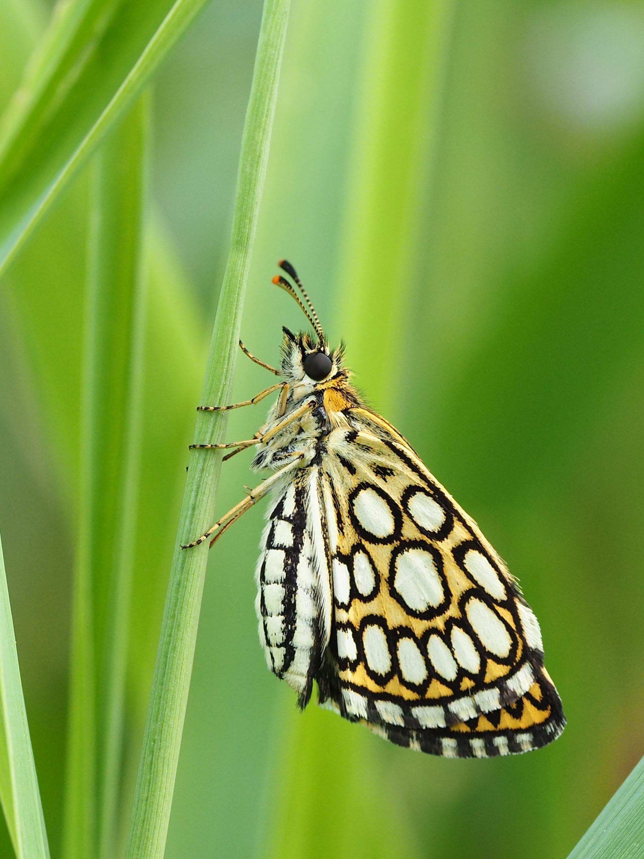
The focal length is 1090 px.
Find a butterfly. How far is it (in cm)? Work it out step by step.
Pixel: (383, 572)
Edges: (242, 345), (489, 754)
Size in pixels = sqrt((489 - 242)**2 + (754 - 345)**2) = 478 px
True size ~ 2.1 cm
Depth = focal length * true size / size in pixels = 1090 * 2.1 / 478 = 4.8 cm
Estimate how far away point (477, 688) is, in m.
0.046
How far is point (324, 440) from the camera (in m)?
0.051
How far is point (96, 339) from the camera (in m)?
0.040
